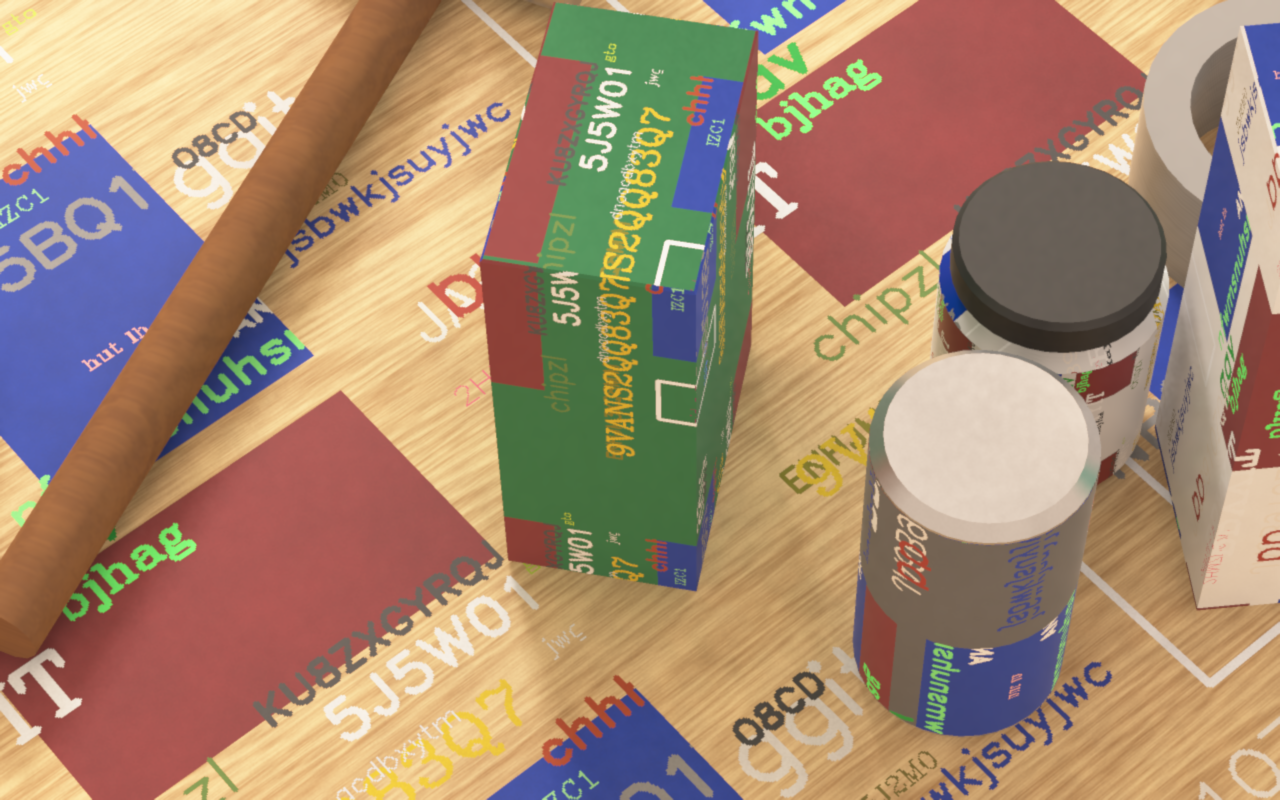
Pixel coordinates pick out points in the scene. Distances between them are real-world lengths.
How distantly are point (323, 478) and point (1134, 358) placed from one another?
26.7 cm

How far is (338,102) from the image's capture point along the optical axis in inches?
43.25

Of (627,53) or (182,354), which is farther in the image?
(182,354)

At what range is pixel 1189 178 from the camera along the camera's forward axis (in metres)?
1.04

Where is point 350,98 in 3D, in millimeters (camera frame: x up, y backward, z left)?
(105, -1101, 101)

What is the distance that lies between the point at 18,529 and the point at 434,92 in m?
0.22

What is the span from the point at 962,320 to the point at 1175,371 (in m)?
0.08

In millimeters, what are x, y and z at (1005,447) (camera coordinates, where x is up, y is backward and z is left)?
(-13, -896, -103)

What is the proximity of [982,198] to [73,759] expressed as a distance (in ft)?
1.08

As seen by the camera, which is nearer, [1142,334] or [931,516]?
[931,516]

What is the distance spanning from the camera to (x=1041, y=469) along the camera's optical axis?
892mm

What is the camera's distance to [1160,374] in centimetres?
105.8

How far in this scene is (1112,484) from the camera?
103.4cm

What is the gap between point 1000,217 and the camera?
974 millimetres

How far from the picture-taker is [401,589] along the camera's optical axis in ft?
3.33

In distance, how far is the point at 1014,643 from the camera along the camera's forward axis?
93.3 cm

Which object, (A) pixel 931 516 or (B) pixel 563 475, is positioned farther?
(B) pixel 563 475

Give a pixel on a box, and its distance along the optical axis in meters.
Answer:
(623, 292), 0.886 meters
